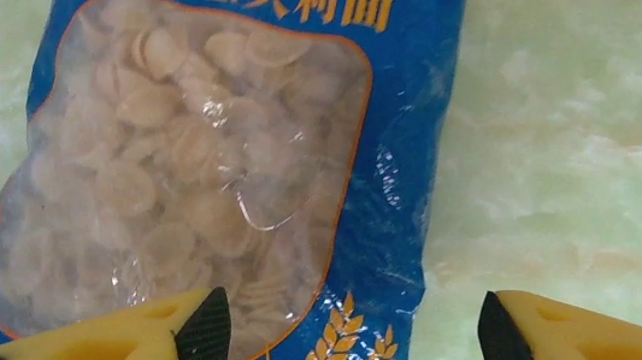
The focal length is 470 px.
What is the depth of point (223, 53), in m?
0.165
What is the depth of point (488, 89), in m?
0.195
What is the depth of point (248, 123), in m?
0.160
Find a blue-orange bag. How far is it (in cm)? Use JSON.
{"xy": [242, 139], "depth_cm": 15.9}
